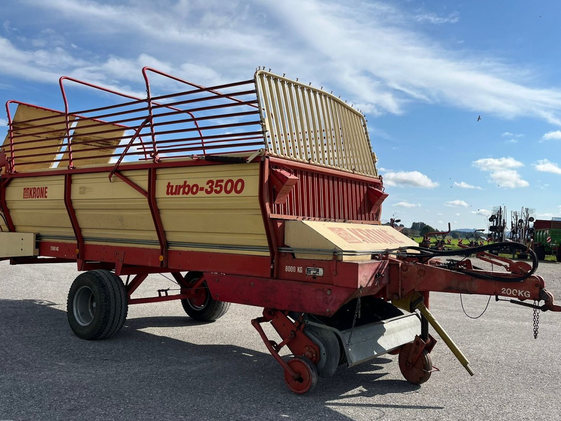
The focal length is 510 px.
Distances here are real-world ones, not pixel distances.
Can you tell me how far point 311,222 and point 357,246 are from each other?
1.60 ft

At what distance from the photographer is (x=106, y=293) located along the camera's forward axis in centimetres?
616

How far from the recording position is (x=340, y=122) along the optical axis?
19.8ft

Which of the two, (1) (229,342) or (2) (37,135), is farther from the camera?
(2) (37,135)

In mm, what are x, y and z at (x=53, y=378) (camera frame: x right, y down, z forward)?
(-2116, 1572, 4863)

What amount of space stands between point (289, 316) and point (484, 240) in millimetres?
14512

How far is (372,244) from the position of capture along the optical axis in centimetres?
508

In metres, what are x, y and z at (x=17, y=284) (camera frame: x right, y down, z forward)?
(-5.45, 1.54, 10.77)

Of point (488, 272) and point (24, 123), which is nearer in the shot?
point (488, 272)

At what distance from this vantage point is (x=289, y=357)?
603 centimetres

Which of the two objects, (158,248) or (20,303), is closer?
(158,248)

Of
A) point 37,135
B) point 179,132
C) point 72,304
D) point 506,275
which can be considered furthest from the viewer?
point 37,135

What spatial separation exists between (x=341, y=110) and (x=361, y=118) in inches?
22.6

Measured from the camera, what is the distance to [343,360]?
4.73 metres

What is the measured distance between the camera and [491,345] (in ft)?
21.7

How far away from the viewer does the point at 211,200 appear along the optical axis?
5.11 m

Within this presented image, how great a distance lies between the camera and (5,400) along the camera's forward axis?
14.1 ft

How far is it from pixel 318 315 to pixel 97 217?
3.27m

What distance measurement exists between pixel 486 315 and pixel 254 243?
5.76m

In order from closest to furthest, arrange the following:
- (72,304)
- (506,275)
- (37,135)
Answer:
(506,275) < (72,304) < (37,135)

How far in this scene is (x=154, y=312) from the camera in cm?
836

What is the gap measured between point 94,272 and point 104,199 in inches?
36.1

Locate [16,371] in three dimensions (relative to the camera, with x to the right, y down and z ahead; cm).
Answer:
(-255, 155, 503)
